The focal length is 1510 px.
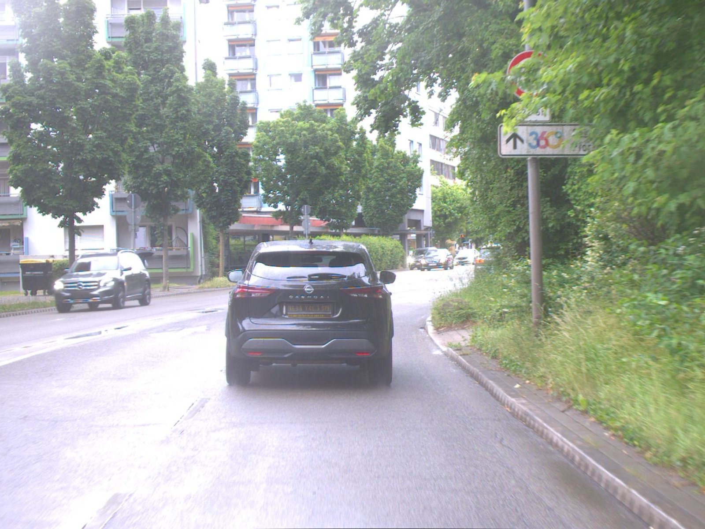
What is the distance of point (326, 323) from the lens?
15.5 meters

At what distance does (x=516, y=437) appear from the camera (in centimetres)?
1276

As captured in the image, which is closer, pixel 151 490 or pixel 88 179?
pixel 151 490

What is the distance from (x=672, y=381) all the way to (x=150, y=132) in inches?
2003

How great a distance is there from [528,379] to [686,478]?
734 cm

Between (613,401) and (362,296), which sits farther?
(362,296)

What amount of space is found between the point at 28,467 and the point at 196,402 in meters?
4.59

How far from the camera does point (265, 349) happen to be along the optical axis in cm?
1538

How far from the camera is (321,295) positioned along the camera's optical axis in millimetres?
15464

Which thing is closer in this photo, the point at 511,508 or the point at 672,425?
the point at 511,508

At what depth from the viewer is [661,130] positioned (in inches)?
551

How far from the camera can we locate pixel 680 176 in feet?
45.0

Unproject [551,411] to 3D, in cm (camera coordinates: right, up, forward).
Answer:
(186, -136, 1404)

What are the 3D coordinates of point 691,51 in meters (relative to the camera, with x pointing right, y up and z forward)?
(3.15, 1.96, 13.98)

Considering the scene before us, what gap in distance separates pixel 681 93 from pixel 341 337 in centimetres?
424

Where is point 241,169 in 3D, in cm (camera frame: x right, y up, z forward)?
(-508, 431, 6904)

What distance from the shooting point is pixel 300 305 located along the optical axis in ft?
50.9

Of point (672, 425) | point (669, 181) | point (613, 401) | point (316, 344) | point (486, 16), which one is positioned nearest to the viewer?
point (672, 425)

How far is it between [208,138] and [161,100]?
2.68 meters

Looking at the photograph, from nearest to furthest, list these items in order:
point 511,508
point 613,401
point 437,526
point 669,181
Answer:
point 437,526 → point 511,508 → point 613,401 → point 669,181

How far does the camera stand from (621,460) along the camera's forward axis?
1056 cm

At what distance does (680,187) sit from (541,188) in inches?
556

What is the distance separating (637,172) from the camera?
46.4 feet
